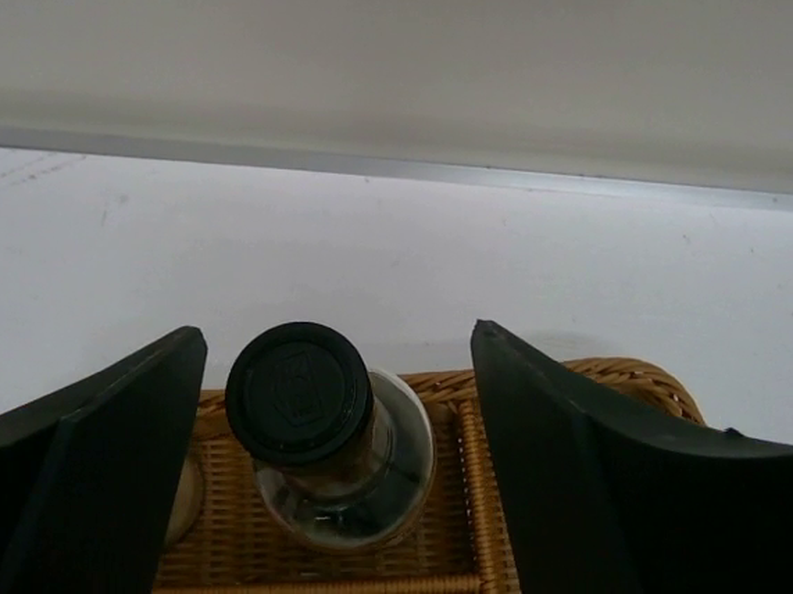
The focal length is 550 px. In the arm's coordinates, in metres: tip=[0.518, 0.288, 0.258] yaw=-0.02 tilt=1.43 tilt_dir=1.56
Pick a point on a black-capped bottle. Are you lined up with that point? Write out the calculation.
Black-capped bottle: pixel (300, 393)
Going straight down, the gripper lands at: (386, 489)
Gap right in the image ≈ -0.004 m
Gap up in the image ≈ -0.025 m (measured in the arm's xy plane; from this camera angle, the point appears above the landing spot)
Image right, in the arm's axes = (cos(yaw), sin(yaw)) = (cos(-0.02), sin(-0.02)) = (1.000, -0.020)
Image up, in the arm's axes = (-sin(yaw), cos(yaw)) = (0.020, 1.000)
Move = gap right × image right + gap up × image up = -0.004 × (1.000, -0.020) + (-0.025) × (0.020, 1.000) = (-0.005, -0.025) m
Target = tip + move = (0.518, 0.288) + (-0.005, -0.025) = (0.513, 0.263) m
Distance to move = √((-0.005)² + (-0.025)²) = 0.025 m
Lined up (within 0.02 m)? 0.025 ≥ 0.02, so no
